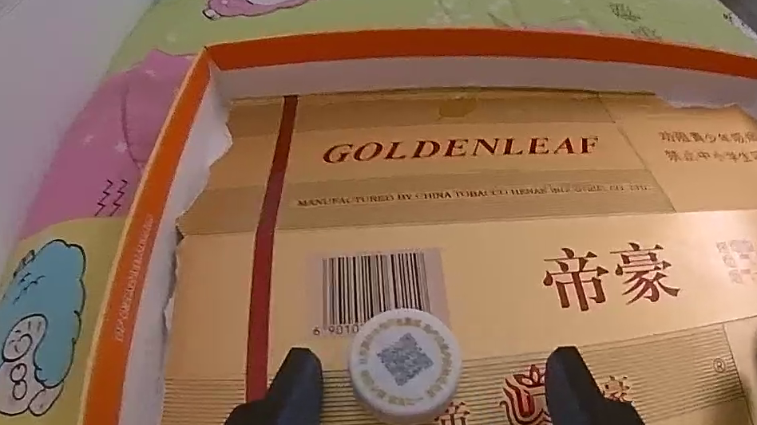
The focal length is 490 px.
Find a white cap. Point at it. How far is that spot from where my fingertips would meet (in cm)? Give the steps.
Where the fingertips would meet: pixel (435, 358), depth ≈ 13.1 cm
White cap: pixel (404, 359), depth ≈ 11.9 cm
Forward = object depth - fingertip depth = 11.9 - 13.1 = -1.2 cm
Right of the fingertips ≈ -0.8 cm
Down from the fingertips ≈ -0.3 cm
Straight-line distance = sqrt(forward^2 + right^2 + down^2) = sqrt((-1.2)^2 + (-0.8)^2 + (-0.3)^2) = 1.5 cm
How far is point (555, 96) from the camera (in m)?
0.22
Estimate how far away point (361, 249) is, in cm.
15.3
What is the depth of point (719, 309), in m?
0.15
